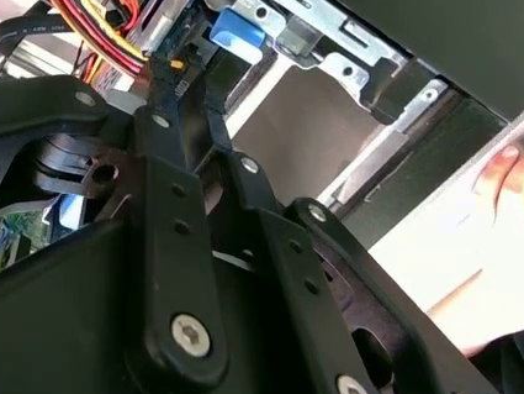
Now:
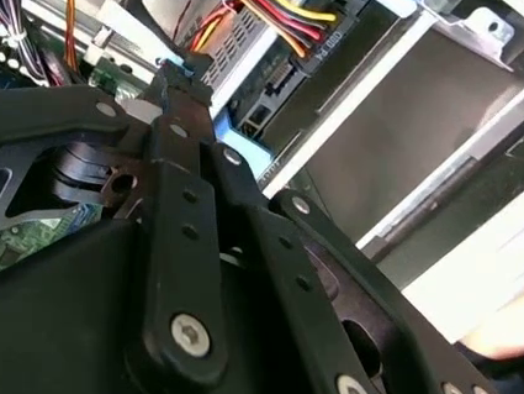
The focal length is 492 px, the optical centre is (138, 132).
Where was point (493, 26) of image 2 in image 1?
[348, 71]
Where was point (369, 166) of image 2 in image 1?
hidden
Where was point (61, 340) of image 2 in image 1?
on the gripper
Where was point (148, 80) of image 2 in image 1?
hidden
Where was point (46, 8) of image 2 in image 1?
out of view
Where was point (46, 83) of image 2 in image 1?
out of view
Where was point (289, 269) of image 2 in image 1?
on the gripper
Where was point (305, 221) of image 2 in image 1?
on the gripper
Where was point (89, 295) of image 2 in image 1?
on the gripper
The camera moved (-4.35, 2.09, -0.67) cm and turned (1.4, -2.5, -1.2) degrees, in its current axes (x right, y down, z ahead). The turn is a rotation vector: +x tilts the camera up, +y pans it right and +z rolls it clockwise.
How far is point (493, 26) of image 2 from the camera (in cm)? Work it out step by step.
In image 1: (348, 71)
Lens distortion: too large to triangulate
Depth by eye ≈ 16.0 cm
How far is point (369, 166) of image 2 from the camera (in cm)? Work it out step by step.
In image 1: hidden, so can't triangulate
Depth by eye ≈ 24.6 cm
